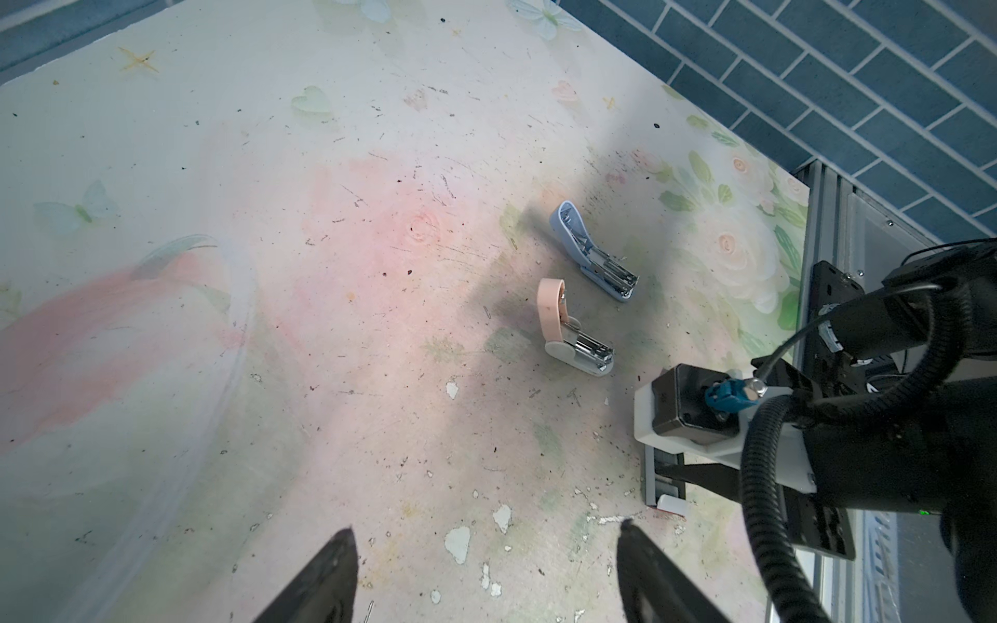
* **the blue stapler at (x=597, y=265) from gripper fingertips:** 28.9 cm.
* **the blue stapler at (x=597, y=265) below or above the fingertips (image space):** Above.
